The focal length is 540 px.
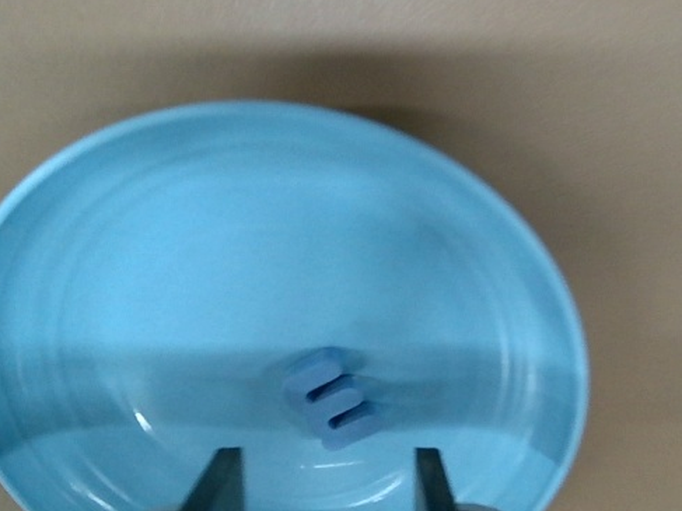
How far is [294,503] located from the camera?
0.684 feet

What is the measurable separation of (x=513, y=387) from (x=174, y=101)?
0.458 feet

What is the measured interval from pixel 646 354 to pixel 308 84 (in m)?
0.148

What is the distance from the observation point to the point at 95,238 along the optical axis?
16.6 cm

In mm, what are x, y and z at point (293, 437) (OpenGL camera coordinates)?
(-17, -67, -198)

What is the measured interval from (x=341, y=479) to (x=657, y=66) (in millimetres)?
174

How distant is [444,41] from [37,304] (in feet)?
0.478

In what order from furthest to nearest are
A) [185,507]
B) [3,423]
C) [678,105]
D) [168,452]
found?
[168,452] → [3,423] → [678,105] → [185,507]

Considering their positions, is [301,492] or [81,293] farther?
[301,492]

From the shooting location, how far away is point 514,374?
17.7 centimetres

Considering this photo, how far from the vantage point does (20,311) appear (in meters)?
0.170

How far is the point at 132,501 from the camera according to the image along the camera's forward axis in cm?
20.5

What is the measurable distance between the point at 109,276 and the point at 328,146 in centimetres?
8.2

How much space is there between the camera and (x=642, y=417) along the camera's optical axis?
7.81 inches

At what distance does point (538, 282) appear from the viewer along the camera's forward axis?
0.154 meters

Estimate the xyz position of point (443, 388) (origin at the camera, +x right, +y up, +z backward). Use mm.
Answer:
(36, -46, -187)

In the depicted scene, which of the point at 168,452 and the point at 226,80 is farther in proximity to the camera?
the point at 168,452

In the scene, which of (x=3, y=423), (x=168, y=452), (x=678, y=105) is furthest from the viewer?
(x=168, y=452)

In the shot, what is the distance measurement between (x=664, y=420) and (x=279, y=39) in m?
0.191

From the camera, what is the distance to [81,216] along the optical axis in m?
0.161

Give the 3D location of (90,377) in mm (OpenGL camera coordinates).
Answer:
(-85, -42, -186)

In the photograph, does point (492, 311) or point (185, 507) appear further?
point (492, 311)

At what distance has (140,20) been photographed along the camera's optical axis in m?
0.150
